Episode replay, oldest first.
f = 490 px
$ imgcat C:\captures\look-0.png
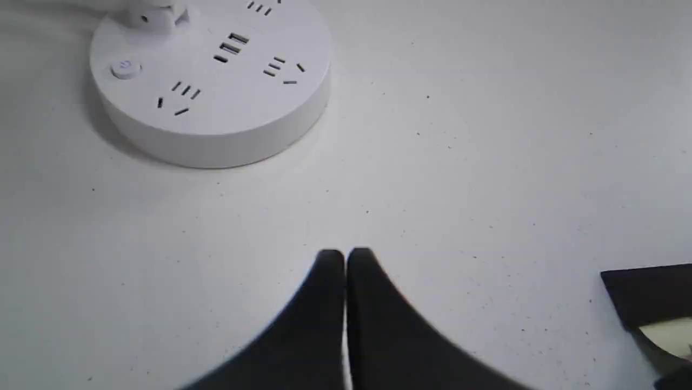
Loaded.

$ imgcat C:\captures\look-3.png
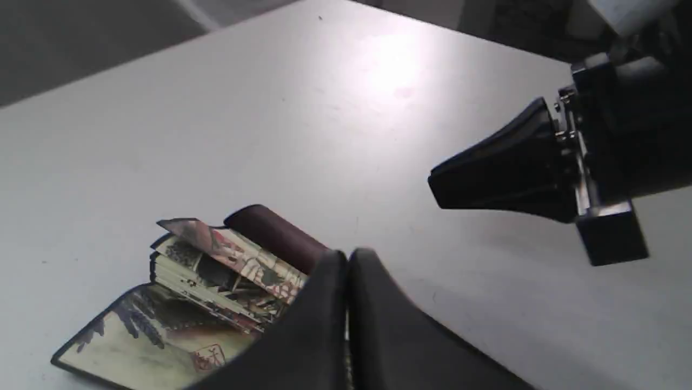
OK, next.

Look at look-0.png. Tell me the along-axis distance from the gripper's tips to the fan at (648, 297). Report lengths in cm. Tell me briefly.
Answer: 12.0 centimetres more.
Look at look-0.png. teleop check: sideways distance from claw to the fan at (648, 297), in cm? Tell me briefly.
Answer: About 16.7 centimetres to the right.
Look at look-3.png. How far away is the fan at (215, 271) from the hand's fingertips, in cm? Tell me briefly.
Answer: Roughly 14.9 centimetres.
